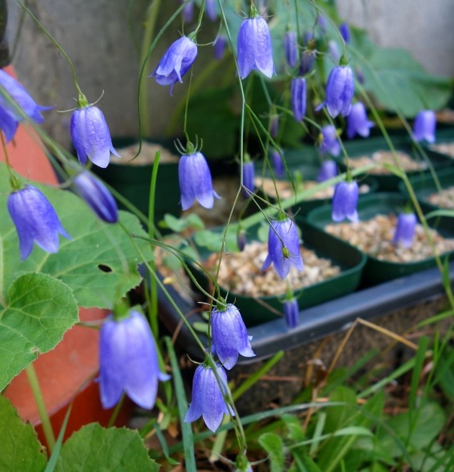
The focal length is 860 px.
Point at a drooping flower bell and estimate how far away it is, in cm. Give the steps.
Location: (128, 362)
Opposite edges: (128, 312), (134, 402)
Size in the image = √((134 − 128)² + (402 − 312)²) = 90 px
Physical size ≈ 2.5 cm
Distance from the camera = focal length × physical size / size in the image = 860 × 2.5 / 90 = 23.9 cm
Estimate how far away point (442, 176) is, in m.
0.539
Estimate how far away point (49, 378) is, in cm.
35.9
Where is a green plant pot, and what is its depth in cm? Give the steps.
Location: (308, 293)
Opposite edges: (228, 299), (365, 258)
Size in the image = √((365 − 228)² + (299 − 258)²) = 143 px
Physical size ≈ 6.8 cm
Distance from the camera = focal length × physical size / size in the image = 860 × 6.8 / 143 = 40.9 cm
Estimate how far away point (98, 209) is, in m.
0.247
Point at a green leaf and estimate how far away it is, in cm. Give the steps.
Location: (398, 78)
Opposite edges: (351, 47), (441, 106)
Size in the image = √((441 − 351)² + (106 − 47)²) = 108 px
Physical size ≈ 7.9 cm
Distance from the camera = focal length × physical size / size in the image = 860 × 7.9 / 108 = 62.9 cm
